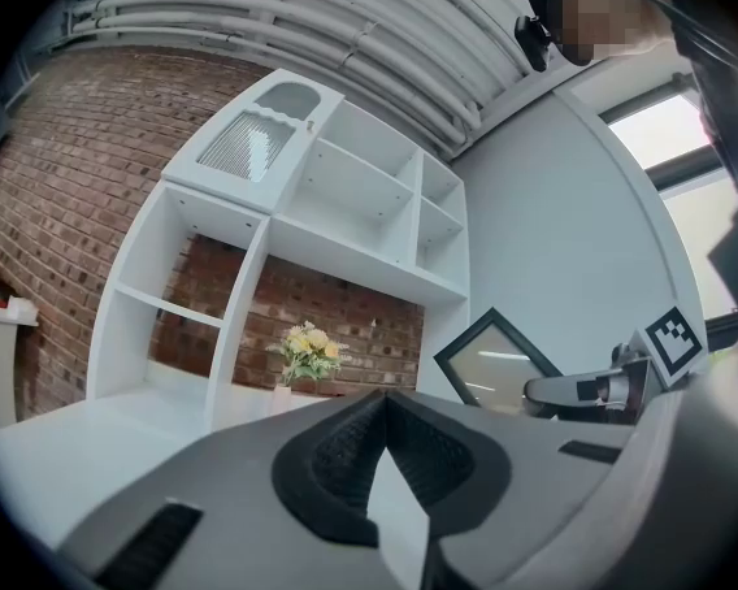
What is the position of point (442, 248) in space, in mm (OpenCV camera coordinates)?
(334, -212, 845)

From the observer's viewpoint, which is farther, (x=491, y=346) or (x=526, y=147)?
(x=526, y=147)

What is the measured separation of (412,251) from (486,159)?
1.22 meters

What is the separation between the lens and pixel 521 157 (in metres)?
0.84

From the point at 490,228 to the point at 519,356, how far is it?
1047 millimetres

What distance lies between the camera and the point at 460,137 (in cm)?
106.1

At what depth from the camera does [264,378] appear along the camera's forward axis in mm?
588

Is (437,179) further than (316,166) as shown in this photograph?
Yes

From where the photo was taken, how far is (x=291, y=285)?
2.261ft

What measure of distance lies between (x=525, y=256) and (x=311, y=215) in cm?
96.2

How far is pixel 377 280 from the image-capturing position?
0.67 meters

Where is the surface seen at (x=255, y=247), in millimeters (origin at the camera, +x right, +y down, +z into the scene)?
(-237, -97, 375)

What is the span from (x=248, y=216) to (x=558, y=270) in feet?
3.52

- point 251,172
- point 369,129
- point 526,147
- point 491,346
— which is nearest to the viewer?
point 491,346

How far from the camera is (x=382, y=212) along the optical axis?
771 millimetres

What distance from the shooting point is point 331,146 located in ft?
1.69

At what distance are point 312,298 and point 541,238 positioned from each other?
103.8cm

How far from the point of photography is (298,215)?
0.67 metres

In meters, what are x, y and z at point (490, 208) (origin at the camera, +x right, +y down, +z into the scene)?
(0.730, -0.526, 1.001)

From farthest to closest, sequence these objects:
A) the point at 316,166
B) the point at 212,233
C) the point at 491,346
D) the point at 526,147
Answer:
1. the point at 526,147
2. the point at 316,166
3. the point at 212,233
4. the point at 491,346

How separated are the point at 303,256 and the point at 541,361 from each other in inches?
23.82

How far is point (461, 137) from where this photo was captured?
106.2 cm

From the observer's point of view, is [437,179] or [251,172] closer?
[251,172]
